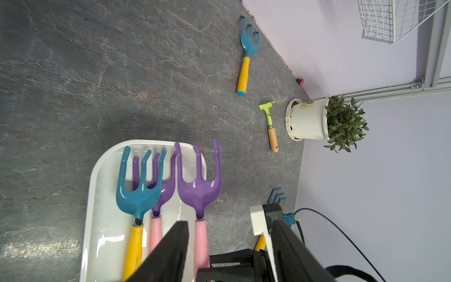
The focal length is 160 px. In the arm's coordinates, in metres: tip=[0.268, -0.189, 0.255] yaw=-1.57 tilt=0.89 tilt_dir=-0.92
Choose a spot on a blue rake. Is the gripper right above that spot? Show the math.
Blue rake: at (139, 193)
Going straight down, the gripper lands at: (227, 228)
Gap right in the picture ≈ 0.011 m, after correcting for the viewing angle (in raw pixels, the point is left of the landing spot)
Gap up in the picture ≈ -0.028 m, after correcting for the viewing angle (in raw pixels, the point is above the landing spot)
Picture right, in the arm's axes = (cos(yaw), sin(yaw)) = (cos(-1.57), sin(-1.57)) = (0.001, -1.000)
Picture up, in the arm's axes = (-sin(yaw), cos(yaw)) = (1.000, 0.001)
Move = gap right · picture right + gap up · picture up = 0.011 · (0.001, -1.000) + (-0.028) · (1.000, 0.001) = (-0.028, -0.011) m
Target = tip + move = (0.268, -0.189) + (-0.028, -0.011) = (0.240, -0.200) m
Distance to move = √((-0.028)² + (-0.011)²) = 0.030 m
Lined up (within 0.02 m)? 0.030 ≥ 0.02, so no
